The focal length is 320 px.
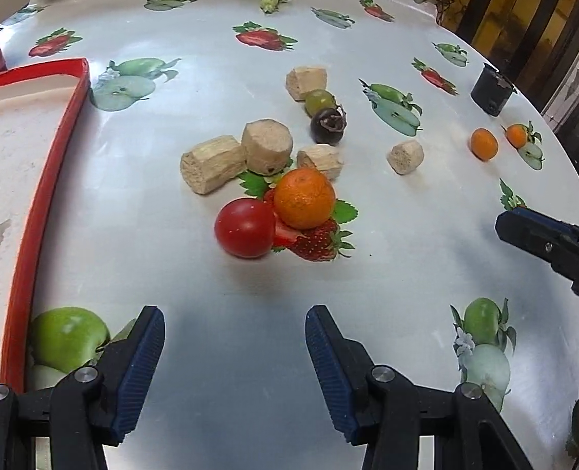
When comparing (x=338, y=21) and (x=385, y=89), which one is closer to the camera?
(x=385, y=89)

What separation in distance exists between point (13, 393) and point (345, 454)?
149 millimetres

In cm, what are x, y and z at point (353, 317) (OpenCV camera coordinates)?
(3.7, 4.6, 17.4)

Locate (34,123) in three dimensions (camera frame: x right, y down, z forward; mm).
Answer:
(-205, -93, 184)

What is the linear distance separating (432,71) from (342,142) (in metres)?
0.31

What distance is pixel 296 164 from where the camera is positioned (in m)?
0.22

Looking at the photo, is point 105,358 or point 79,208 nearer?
point 105,358

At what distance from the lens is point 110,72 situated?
24.0 cm

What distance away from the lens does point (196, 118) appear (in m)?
0.23

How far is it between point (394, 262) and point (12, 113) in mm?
336

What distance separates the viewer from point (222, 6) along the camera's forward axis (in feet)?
1.23

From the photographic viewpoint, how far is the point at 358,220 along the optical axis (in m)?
0.21

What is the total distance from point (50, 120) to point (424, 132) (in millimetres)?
352

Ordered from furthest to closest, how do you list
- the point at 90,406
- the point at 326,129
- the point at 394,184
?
the point at 394,184, the point at 326,129, the point at 90,406

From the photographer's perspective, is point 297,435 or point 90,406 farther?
point 297,435

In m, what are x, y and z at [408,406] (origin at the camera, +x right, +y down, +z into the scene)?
(0.032, 0.043, 0.069)

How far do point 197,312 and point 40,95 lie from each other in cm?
25.1

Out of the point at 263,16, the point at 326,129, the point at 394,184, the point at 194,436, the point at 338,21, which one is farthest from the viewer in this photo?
the point at 338,21

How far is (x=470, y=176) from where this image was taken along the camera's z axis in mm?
283

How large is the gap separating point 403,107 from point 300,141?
158mm

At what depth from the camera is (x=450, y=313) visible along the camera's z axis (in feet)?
0.63

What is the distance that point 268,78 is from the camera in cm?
27.8

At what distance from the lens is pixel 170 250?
166mm
